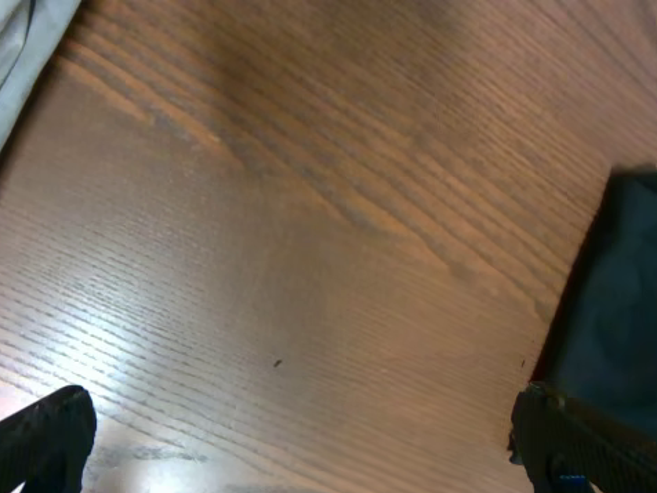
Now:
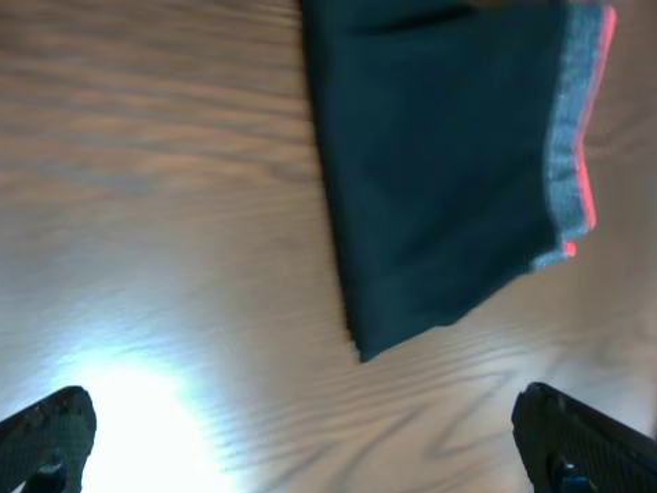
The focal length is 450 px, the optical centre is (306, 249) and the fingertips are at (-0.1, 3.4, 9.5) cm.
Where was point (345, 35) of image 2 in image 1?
[634, 235]
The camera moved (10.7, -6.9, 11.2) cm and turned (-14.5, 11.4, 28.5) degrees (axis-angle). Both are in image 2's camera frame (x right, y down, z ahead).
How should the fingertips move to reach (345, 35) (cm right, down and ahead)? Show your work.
Same point in image 1: (634, 235)
Lens distortion: small
Corrected for the turn = (634, 235) rotated by (14.5, -11.4, -28.5) degrees = (465, -2)
Parallax in x = 465 - 345 = 120 px
Pixels from centre = 465 - 306 = 159 px
Depth = (focal length * move right - pixels from centre * move ahead) / parallax = (450 * 10.7 - 159 * 11.2) / 120 = (4815 - 1780.8) / 120 = 3034.2 / 120 = 25.3 cm
Right of the camera = (x - centre x) * depth / focal length = (345 - 306) * 25.3 / 450 = 2.2 cm
Down from the camera = (y - centre y) * depth / focal length = (35 - 249) * 25.3 / 450 = -12.0 cm
Offset = (right, down, depth) - fingertips = (2.2, -12.0, 25.3) - (-0.1, 3.4, 9.5) = (2.3, -15.4, 15.8) cm
Would closing now pinch that exact spot? no
